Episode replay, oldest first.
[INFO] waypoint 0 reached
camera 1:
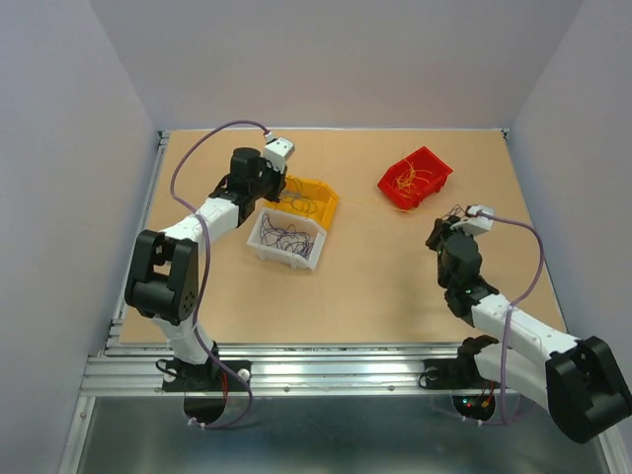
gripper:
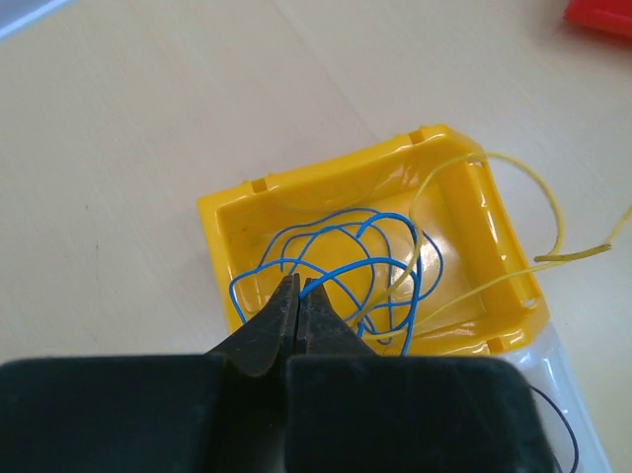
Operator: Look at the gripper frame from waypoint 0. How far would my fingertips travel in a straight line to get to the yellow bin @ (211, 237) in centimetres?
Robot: Distance is 7.3 centimeters.
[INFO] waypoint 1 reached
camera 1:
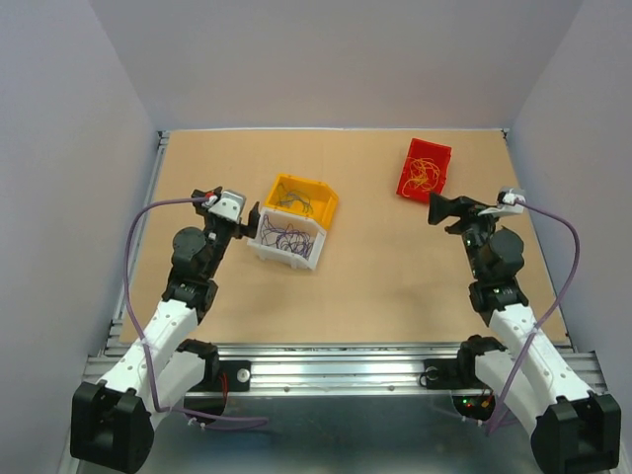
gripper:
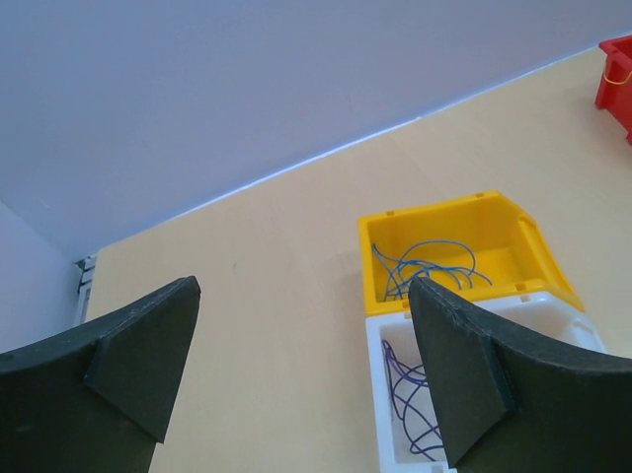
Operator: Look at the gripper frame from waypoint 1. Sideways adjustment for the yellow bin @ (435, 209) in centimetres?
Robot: 12.1 centimeters to the right or so.
